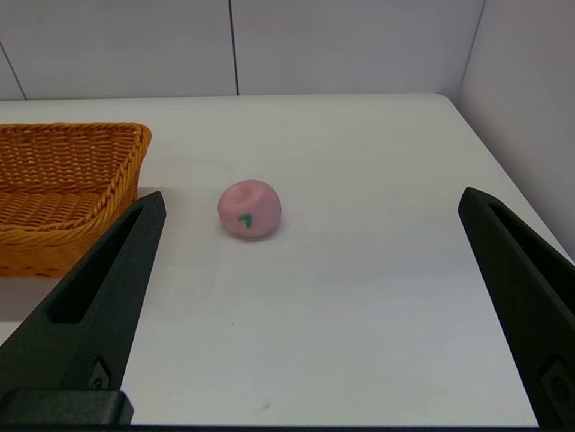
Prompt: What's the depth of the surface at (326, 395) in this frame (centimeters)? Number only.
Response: 24.7

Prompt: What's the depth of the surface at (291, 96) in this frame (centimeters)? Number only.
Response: 64.7

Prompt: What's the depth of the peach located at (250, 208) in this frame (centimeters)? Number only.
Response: 34.9

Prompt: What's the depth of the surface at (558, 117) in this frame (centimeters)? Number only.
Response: 42.3

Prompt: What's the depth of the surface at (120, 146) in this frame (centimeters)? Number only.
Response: 41.3

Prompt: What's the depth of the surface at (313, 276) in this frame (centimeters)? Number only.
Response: 32.9

